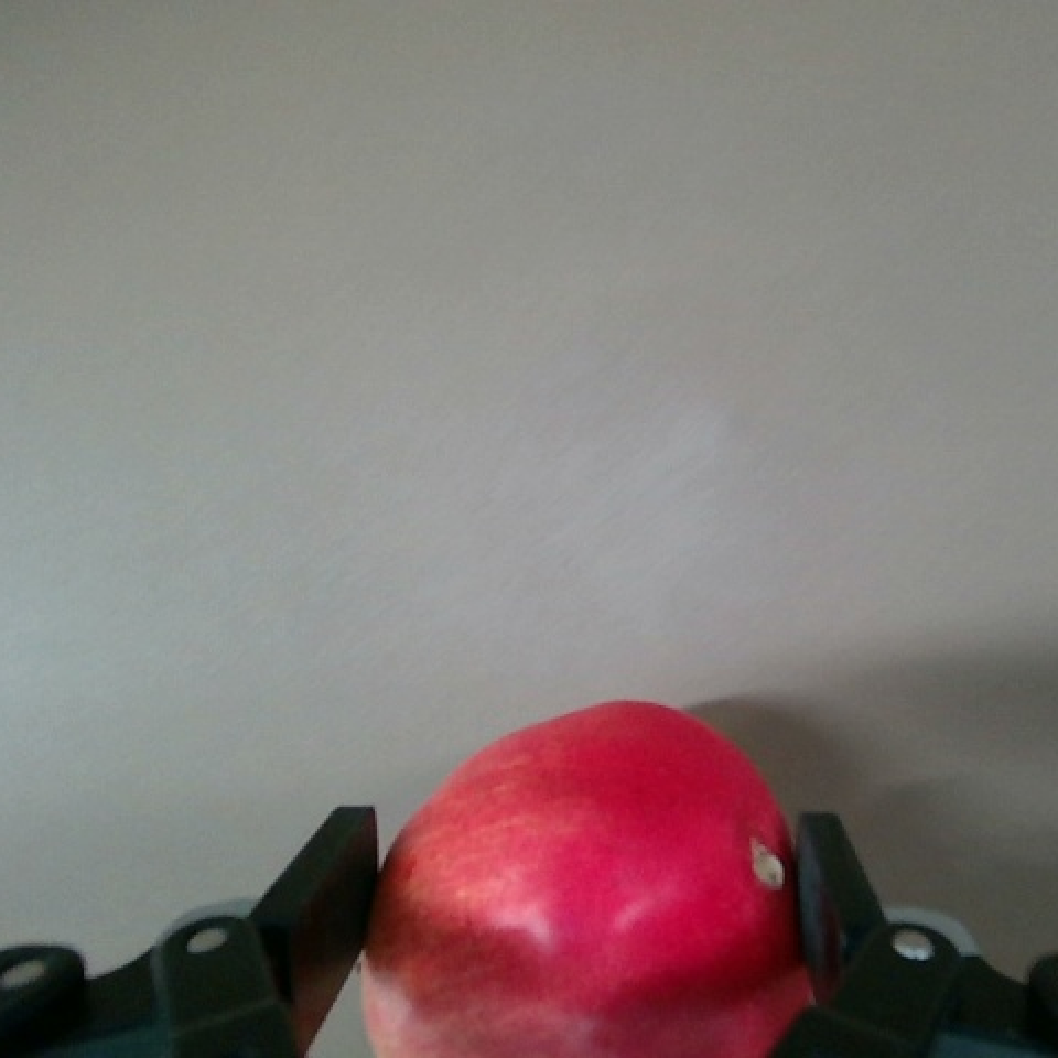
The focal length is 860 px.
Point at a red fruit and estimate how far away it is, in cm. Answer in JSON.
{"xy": [587, 898], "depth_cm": 12.1}
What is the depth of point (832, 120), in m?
0.205
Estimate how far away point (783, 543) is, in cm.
20.2
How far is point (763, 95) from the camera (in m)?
0.209
